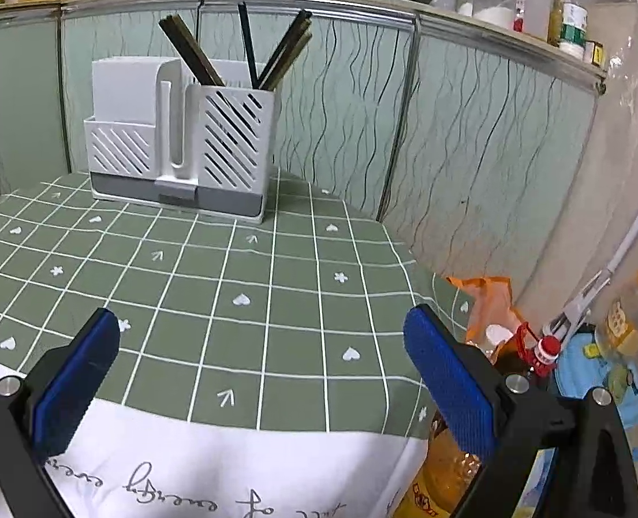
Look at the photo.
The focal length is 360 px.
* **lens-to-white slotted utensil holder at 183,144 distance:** 0.366 m.
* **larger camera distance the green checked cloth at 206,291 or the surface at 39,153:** The surface at 39,153.
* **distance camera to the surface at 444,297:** 0.406 m.
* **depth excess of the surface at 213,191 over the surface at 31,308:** 0.160 m.
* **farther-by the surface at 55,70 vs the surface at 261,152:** 0.294 m.
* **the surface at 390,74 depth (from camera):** 0.610 m.
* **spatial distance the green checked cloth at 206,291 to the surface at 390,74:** 0.540 m.
